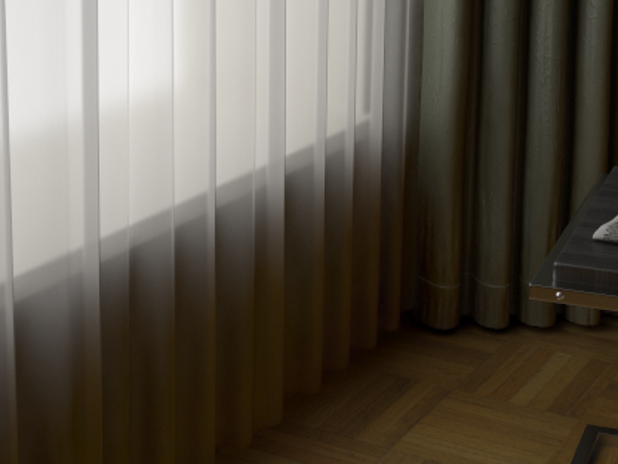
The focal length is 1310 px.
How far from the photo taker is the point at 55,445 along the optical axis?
189cm

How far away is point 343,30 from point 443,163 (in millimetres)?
454

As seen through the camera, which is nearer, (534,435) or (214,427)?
(214,427)

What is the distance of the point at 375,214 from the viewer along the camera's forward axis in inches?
102

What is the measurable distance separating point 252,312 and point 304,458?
0.29 metres

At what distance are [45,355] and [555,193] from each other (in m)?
1.25

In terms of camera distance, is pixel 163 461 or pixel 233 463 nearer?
pixel 163 461

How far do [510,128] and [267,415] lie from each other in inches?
30.7

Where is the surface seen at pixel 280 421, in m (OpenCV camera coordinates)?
(-0.04, 0.33, 2.41)

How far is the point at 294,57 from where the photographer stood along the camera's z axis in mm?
2302

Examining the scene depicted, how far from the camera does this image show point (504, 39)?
104 inches

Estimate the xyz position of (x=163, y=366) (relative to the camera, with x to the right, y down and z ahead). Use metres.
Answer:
(-0.22, 0.20, 2.09)

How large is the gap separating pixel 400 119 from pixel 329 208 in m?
0.26

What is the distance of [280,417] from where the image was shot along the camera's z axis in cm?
241

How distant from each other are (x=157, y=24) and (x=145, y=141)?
18cm

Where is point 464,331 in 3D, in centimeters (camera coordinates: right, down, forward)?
(33, 21, 286)

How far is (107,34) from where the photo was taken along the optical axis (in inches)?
73.0

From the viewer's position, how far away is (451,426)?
247cm

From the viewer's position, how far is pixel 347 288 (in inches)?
100

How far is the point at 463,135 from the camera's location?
271 cm

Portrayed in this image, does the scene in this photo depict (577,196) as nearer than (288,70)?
No

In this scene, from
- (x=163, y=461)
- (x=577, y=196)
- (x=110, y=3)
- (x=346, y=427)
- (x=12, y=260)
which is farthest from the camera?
(x=577, y=196)

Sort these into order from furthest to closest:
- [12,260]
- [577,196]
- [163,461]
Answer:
[577,196] > [163,461] > [12,260]
